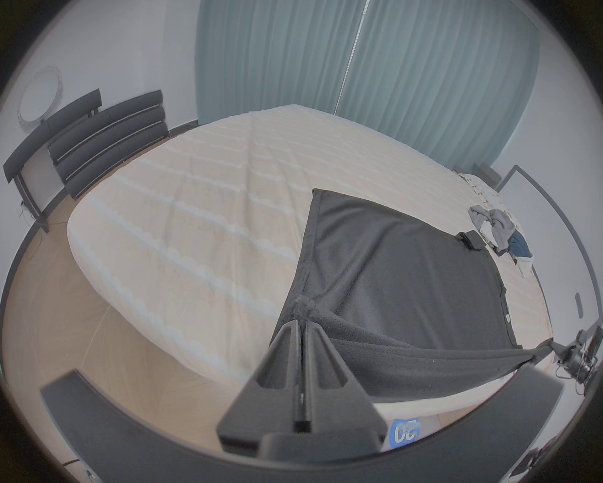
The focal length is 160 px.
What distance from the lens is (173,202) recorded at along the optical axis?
22.8 centimetres

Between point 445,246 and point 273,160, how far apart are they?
449 millimetres

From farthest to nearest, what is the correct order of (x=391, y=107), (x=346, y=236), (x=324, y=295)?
(x=391, y=107)
(x=346, y=236)
(x=324, y=295)

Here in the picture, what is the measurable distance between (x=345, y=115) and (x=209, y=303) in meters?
1.665

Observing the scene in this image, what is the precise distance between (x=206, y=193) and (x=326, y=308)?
10.30 inches

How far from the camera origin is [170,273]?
16.3cm

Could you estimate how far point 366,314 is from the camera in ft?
0.577

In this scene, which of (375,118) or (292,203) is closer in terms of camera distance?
(292,203)

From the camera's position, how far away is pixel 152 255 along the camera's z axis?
0.552ft

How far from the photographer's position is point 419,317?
7.16 inches

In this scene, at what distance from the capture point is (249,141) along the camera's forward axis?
1.353ft

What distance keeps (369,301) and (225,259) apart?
0.615 feet

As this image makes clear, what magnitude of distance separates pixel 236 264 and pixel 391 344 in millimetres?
209

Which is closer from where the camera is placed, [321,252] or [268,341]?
[268,341]

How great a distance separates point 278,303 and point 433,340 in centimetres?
21.8

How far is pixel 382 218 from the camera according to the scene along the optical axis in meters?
0.292

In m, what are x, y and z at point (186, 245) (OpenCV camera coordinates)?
(-0.149, 0.006, 0.189)

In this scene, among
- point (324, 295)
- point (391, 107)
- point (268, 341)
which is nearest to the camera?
point (268, 341)

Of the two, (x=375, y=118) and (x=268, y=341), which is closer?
(x=268, y=341)

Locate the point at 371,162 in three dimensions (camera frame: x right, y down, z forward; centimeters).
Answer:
(24.1, -26.1, 48.3)

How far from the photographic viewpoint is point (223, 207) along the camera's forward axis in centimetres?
24.2

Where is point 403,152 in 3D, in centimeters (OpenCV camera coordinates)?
(57.5, -49.0, 73.3)

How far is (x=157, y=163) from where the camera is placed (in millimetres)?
289
